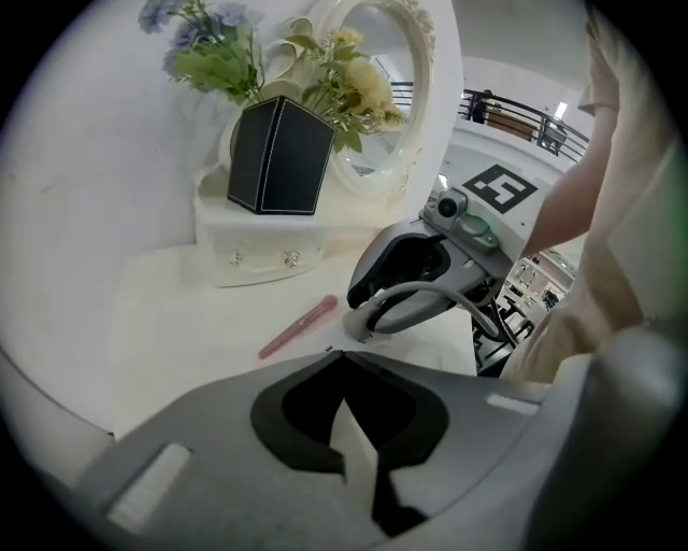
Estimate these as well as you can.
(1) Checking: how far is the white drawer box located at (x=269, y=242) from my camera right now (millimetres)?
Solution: 178 millimetres
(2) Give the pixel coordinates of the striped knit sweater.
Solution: I don't see a striped knit sweater.
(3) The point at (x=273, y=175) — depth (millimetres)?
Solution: 142 millimetres
